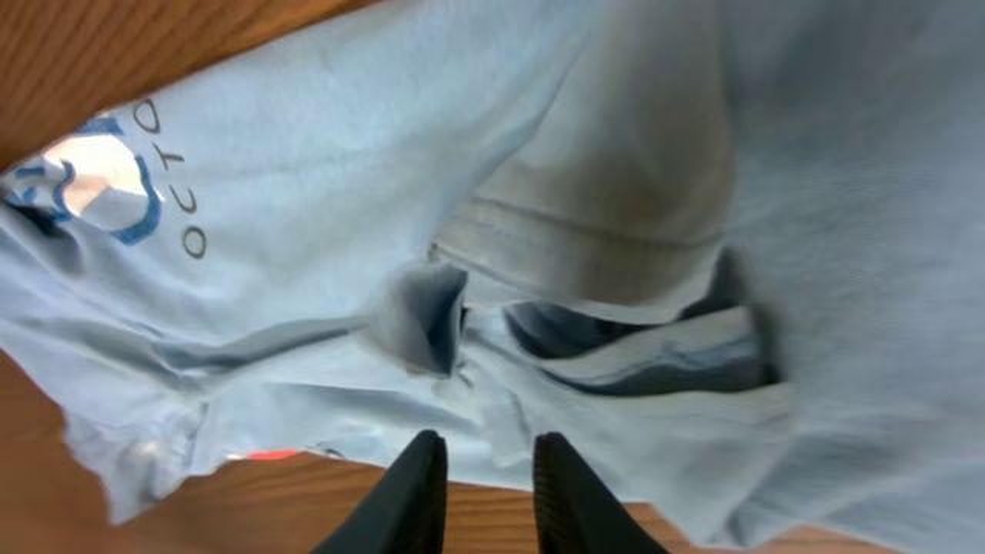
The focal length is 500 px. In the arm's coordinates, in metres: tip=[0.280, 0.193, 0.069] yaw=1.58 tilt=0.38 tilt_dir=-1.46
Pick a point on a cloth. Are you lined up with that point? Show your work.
Cloth: pixel (231, 300)
Where the gripper would land: (564, 312)
Offset right in the picture: about -0.149 m
Offset up in the picture: about -0.035 m, ignoring height (the point only appears above the landing spot because of the viewpoint)
Picture right, in the arm's axes = (cos(yaw), sin(yaw)) = (cos(1.58), sin(1.58)) = (-0.009, 1.000)
Picture up, in the arm's axes = (-sin(yaw), cos(yaw)) = (-1.000, -0.009)
Move = offset right * picture right + offset up * picture up = -0.149 * (-0.009, 1.000) + (-0.035) * (-1.000, -0.009) = (0.036, -0.149) m
Goal = tip + move = (0.280, 0.193) + (0.036, -0.149) = (0.316, 0.044) m
Length of the move = sqrt(0.036^2 + (-0.149)^2) = 0.153 m
Lined up (within 0.02 m)? 0.153 >= 0.02, so no
